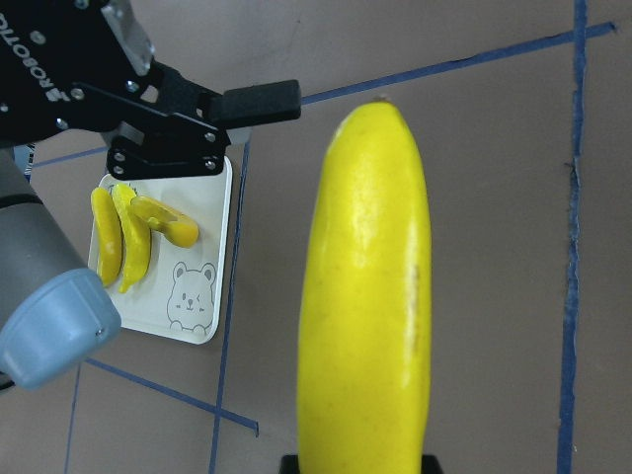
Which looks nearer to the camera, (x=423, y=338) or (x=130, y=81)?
(x=423, y=338)

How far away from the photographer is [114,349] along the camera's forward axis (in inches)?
30.44

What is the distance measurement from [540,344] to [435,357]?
91 millimetres

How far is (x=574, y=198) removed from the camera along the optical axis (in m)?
0.363

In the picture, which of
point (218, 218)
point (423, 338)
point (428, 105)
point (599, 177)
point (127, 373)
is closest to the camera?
point (423, 338)

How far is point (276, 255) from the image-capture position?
0.562m

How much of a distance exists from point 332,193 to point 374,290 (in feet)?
0.110

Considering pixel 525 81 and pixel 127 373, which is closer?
pixel 525 81

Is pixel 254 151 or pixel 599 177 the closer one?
pixel 599 177

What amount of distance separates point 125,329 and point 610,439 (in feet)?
2.236

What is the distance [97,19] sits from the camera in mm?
200

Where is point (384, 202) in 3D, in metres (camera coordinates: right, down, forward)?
(0.019, -0.009, 0.132)

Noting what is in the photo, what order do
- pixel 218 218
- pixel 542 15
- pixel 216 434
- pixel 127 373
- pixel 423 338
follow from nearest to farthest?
1. pixel 423 338
2. pixel 542 15
3. pixel 216 434
4. pixel 218 218
5. pixel 127 373

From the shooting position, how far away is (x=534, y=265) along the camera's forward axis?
37.5 centimetres

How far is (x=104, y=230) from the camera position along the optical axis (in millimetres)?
773

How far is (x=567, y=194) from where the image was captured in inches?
14.41

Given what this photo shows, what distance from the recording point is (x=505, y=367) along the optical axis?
37.9cm

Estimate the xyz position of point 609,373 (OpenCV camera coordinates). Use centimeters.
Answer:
(21.4, 10.1, 33.3)

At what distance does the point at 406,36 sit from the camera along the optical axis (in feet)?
1.586

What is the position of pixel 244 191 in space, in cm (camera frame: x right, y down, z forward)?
(-9.8, -6.0, 61.6)

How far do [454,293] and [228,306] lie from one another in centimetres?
31.2

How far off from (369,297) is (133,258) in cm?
67.3

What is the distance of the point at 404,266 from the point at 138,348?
69.4 cm
